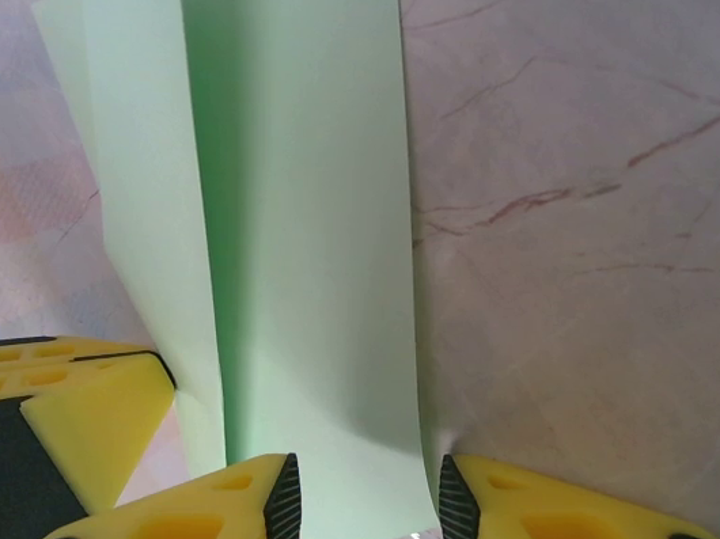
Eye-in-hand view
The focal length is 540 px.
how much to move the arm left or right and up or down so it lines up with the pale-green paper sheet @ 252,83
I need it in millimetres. 19 mm left and 63 mm up.
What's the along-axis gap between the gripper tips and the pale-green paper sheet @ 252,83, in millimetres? 22 mm.
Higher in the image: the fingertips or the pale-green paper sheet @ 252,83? The pale-green paper sheet @ 252,83.
